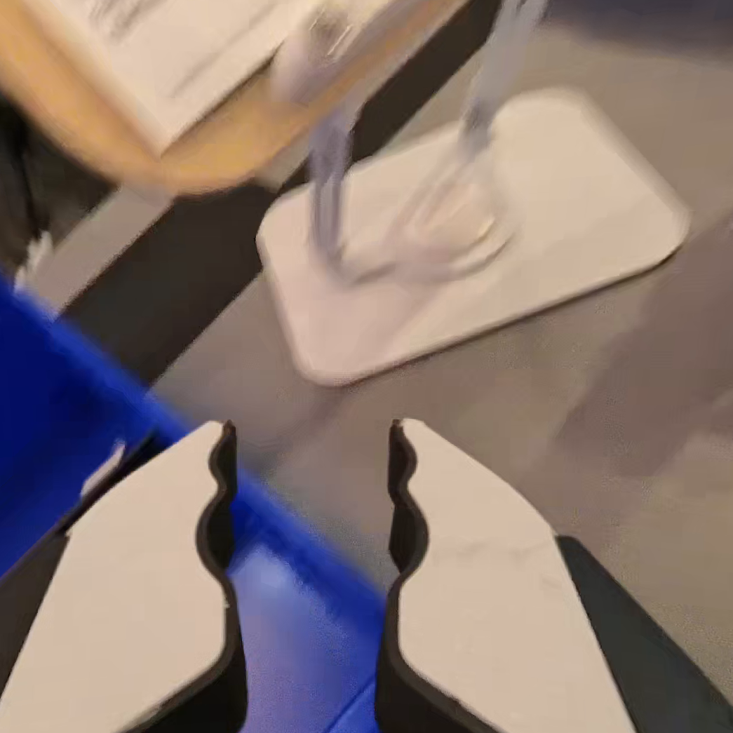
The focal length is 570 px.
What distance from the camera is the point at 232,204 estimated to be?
1.468 ft

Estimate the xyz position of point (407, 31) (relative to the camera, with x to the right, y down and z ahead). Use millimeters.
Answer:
(12, -107, 219)

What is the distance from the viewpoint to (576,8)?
0.49m

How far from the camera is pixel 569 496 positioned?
26.9cm

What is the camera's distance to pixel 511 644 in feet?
0.23

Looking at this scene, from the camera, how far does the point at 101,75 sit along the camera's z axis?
17.9 centimetres

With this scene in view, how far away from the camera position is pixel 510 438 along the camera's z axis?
0.29 m

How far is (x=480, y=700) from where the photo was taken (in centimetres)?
6.2

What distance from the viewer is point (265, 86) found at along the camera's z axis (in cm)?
20.0

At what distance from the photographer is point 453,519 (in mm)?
93
